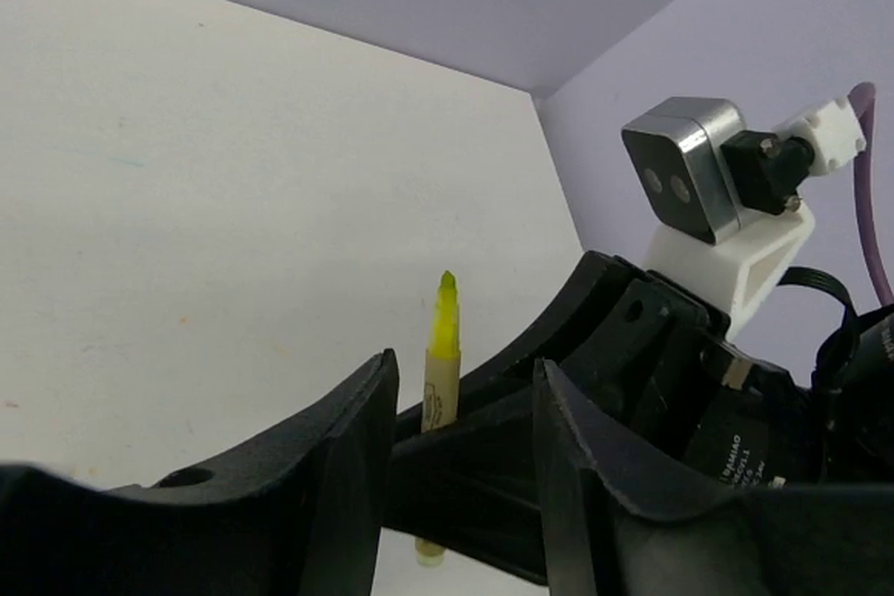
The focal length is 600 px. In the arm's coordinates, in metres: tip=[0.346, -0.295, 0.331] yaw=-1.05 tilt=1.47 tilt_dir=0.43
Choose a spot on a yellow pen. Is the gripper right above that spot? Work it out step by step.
Yellow pen: at (441, 372)
Where the gripper would land: (115, 531)
Error right in the picture ≈ 0.016 m
Error up in the picture ≈ 0.014 m
Picture right, in the arm's axes = (cos(yaw), sin(yaw)) = (cos(-1.05), sin(-1.05)) = (0.498, -0.867)
Picture up, in the arm's axes = (-sin(yaw), cos(yaw)) = (0.867, 0.498)
Move = error right × picture right + error up × picture up = 0.016 × (0.498, -0.867) + 0.014 × (0.867, 0.498) = (0.020, -0.007) m
Target = tip + move = (0.346, -0.295) + (0.020, -0.007) = (0.366, -0.302) m
Length of the move = √(0.020² + (-0.007)²) = 0.021 m
Lined up (within 0.02 m)? 0.021 ≥ 0.02, so no
